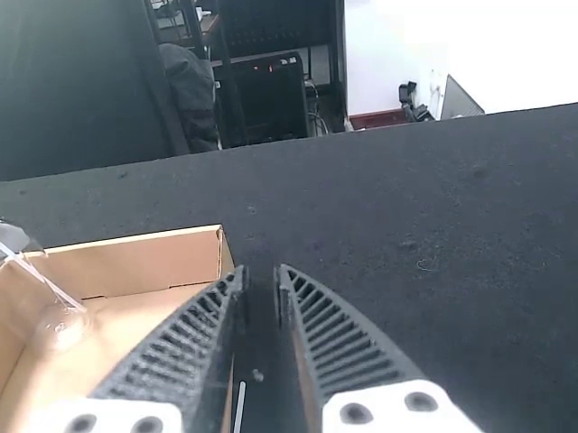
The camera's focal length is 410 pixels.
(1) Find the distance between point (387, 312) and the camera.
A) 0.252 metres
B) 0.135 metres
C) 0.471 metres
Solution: A) 0.252 metres
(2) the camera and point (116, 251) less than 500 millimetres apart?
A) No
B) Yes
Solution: B) Yes
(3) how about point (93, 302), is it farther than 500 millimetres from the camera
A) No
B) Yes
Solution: A) No
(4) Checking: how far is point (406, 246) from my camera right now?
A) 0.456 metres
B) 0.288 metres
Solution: B) 0.288 metres
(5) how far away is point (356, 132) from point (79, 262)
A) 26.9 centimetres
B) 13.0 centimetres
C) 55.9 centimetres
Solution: A) 26.9 centimetres
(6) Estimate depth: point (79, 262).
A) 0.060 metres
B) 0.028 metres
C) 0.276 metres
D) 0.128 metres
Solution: C) 0.276 metres
